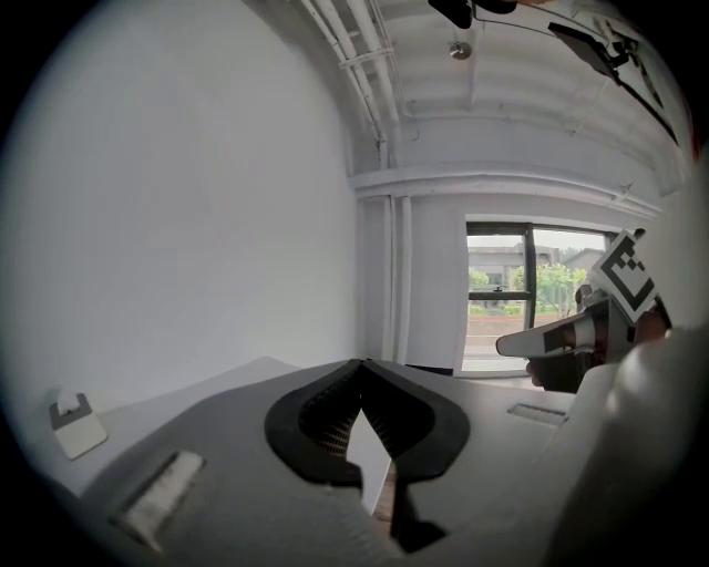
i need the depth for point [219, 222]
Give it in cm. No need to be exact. 46 centimeters
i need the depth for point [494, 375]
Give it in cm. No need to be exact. 136 centimeters
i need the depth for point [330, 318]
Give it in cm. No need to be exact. 117 centimeters
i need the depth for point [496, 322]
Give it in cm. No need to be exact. 161 centimeters
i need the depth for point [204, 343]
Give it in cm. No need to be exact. 41 centimeters
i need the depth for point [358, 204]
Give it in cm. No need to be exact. 168 centimeters
